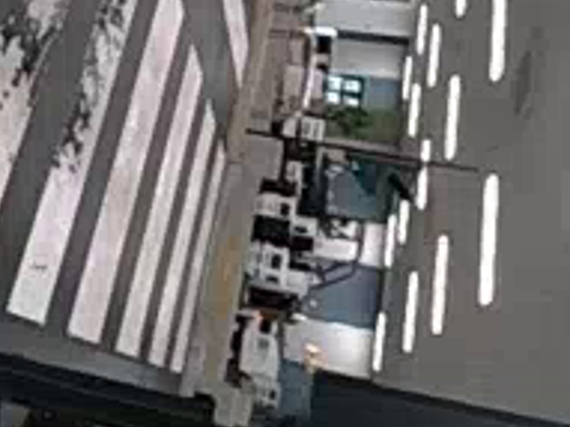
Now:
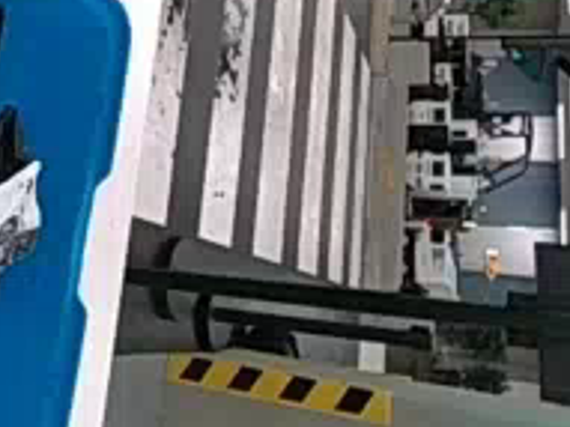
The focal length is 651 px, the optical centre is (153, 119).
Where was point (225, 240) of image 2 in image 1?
[38, 316]
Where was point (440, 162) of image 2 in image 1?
[278, 255]
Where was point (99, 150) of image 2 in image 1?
out of view
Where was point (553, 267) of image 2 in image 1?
[324, 402]
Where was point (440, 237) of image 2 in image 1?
[267, 328]
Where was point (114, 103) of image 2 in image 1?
out of view
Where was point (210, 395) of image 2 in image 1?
out of view
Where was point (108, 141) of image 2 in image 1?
out of view
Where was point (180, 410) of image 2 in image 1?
out of view
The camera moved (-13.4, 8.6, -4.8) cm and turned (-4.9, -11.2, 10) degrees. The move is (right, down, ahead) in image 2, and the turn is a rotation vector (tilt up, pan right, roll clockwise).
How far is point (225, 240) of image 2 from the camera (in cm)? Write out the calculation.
In image 1: (38, 316)
Lens distortion: small
Corrected for the turn = (38, 316) rotated by (4.9, 11.2, -10) degrees = (197, 260)
Shift in x = 197 - 225 = -28 px
Pixels from centre = 197 - 153 = 44 px
Depth = (focal length * move right - pixels from centre * move ahead) / shift = (651 * (-13.4) - 44 * (-4.8)) / (-28) = (-8723.4 - (-211.2)) / (-28) = -8512.2 / (-28) = 304.0 cm
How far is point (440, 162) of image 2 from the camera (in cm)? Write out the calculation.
In image 1: (278, 255)
Lens distortion: small
Corrected for the turn = (278, 255) rotated by (4.9, 11.2, -10) degrees = (432, 168)
Shift in x = 432 - 440 = -8 px, too small to triangulate
Depth by eye: about 909.3 cm
